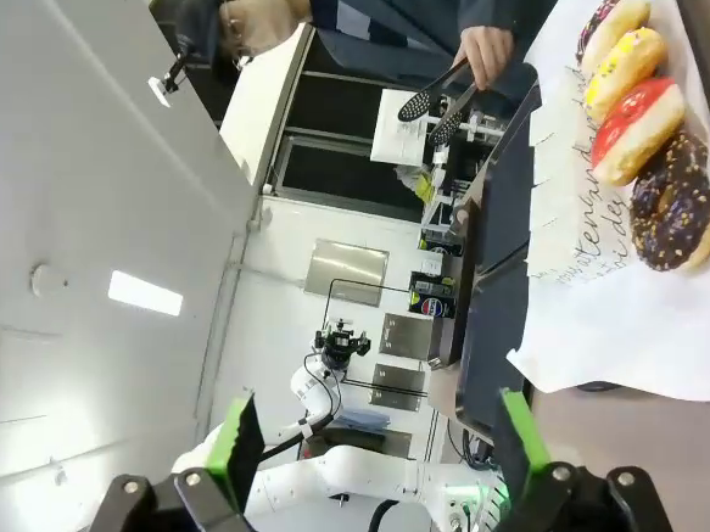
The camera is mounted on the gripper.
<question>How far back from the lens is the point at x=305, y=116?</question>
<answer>approximately 15.4 feet</answer>
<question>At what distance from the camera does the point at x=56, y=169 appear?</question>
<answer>approximately 6.6 feet</answer>
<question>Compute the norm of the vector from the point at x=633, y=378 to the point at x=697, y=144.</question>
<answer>approximately 0.5 feet</answer>
